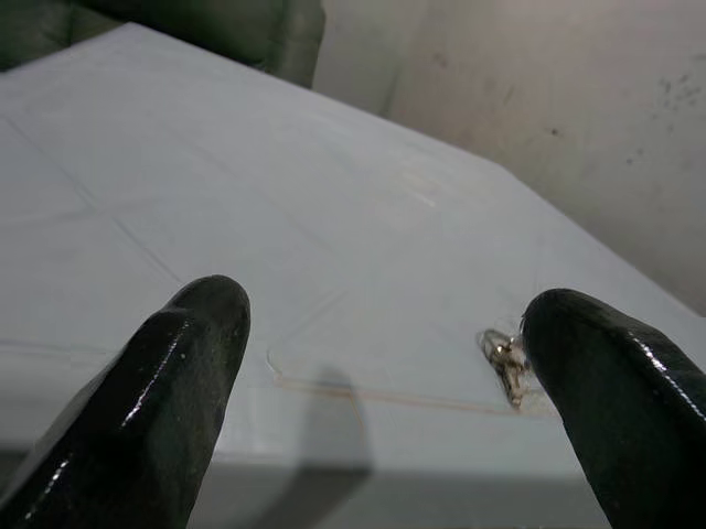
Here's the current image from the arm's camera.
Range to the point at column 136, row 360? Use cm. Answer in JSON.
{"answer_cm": 6.5}
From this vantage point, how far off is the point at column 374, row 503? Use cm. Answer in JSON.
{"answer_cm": 15.7}
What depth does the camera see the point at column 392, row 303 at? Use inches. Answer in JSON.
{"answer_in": 10.1}
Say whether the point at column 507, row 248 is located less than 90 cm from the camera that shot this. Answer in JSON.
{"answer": true}
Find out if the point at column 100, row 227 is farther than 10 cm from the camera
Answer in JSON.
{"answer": true}
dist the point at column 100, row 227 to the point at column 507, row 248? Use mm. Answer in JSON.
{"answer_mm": 373}
